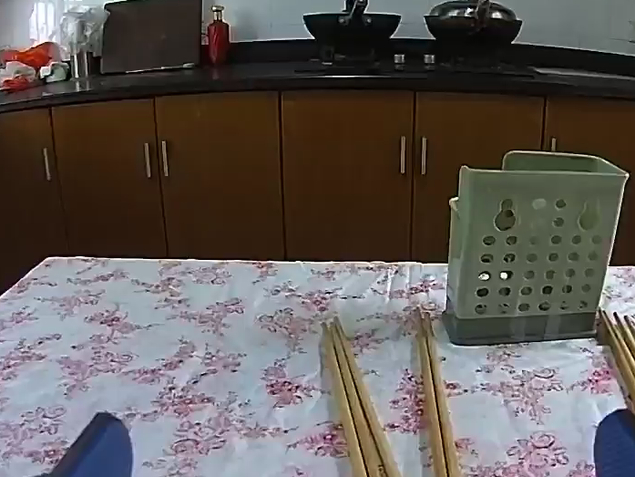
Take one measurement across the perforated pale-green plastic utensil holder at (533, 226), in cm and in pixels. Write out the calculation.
Physical size ≈ 15.9 cm
Opposite edges: (531, 340), (540, 152)
Size in the image = √((540 − 531)² + (340 − 152)²) = 188 px
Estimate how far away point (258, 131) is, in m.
1.58
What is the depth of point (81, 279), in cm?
55.4
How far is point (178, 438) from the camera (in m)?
0.33
